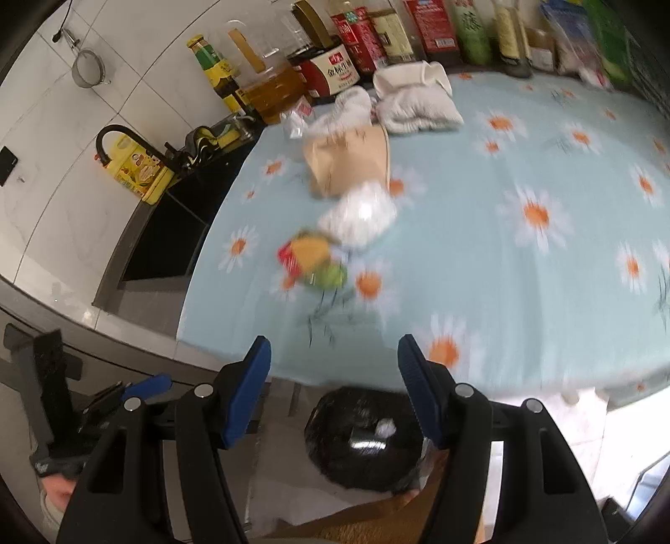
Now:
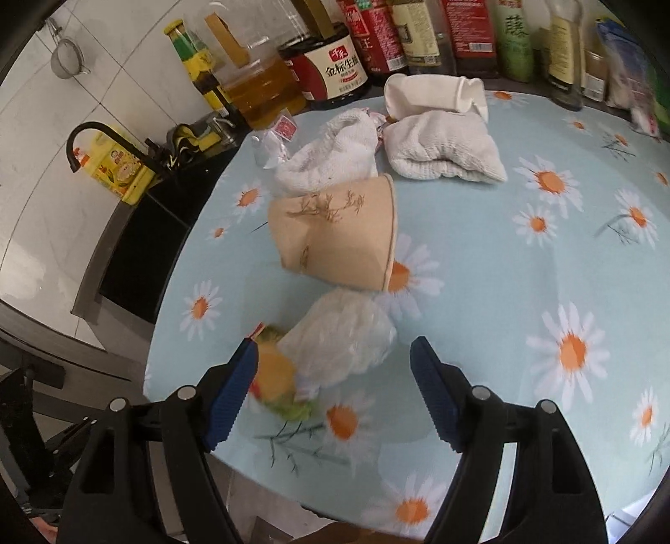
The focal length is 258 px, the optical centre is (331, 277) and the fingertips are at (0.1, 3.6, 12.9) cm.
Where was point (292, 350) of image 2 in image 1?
[324, 229]
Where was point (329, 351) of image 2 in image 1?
[353, 221]
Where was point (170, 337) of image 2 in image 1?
[208, 276]
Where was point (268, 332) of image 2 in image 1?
[303, 235]
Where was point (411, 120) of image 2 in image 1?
[393, 95]
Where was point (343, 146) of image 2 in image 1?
[349, 108]
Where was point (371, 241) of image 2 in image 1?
[374, 157]
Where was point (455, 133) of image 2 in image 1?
[423, 97]
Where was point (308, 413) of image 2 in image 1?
[342, 277]
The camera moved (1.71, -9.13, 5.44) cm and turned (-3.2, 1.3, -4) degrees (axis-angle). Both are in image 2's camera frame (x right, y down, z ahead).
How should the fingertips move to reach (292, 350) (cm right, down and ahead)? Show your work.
Same point in image 1: (324, 229)
Lens distortion: small
Corrected for the turn = (324, 229) rotated by (3.2, -1.3, 4) degrees = (322, 213)
Parallax in y = 213 − 350 = -137 px
Pixels from centre = 213 − 277 = -64 px
Depth = (focal length × move down − pixels from centre × move ahead) / parallax = (258 × (-9.13) − (-64) × 5.44) / (-137) = (-2355.54 − (-348.16)) / (-137) = -2007.38 / (-137) = 14.7 cm
Right of the camera ≈ -2.3 cm
Down from the camera ≈ 4.3 cm
From the fingertips = (right, down, depth) − fingertips = (-2.3, 4.3, 14.7) − (0.1, 3.6, 12.9) = (-2.4, 0.7, 1.8) cm
Between the fingers? no
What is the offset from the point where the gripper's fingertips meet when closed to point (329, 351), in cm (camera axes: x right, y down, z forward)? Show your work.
Same point in image 1: (353, 221)
Lens distortion: small
Corrected for the turn = (353, 221) rotated by (3.2, -1.3, 4) degrees = (352, 207)
Parallax in y = 207 − 351 = -144 px
Pixels from centre = 207 − 277 = -70 px
Depth = (focal length × move down − pixels from centre × move ahead) / parallax = (258 × (-9.13) − (-70) × 5.44) / (-144) = (-2355.54 − (-380.8)) / (-144) = -1974.74 / (-144) = 13.7 cm
Right of the camera = (x − centre x) × depth / focal length = (329 − 331) × 13.7 / 258 = -0.1 cm
Down from the camera = (y − centre y) × depth / focal length = (351 − 277) × 13.7 / 258 = 3.9 cm
From the fingertips = (right, down, depth) − fingertips = (-0.1, 3.9, 13.7) − (0.1, 3.6, 12.9) = (-0.2, 0.3, 0.8) cm
Between the fingers? maybe
